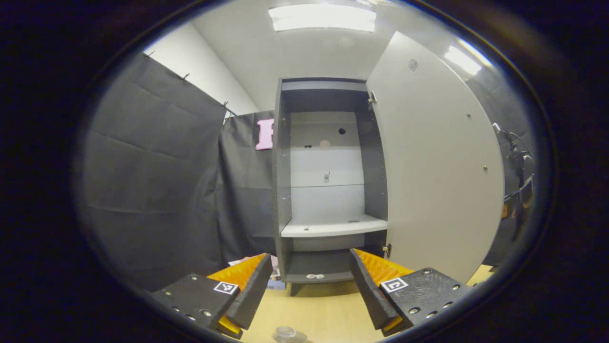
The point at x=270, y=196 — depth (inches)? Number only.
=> 42.2
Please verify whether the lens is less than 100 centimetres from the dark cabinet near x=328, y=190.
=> Yes.
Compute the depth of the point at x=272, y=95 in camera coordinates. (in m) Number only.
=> 2.579
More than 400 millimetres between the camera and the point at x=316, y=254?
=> Yes.
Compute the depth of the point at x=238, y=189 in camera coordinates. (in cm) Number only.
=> 107.8
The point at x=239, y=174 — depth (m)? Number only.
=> 1.119
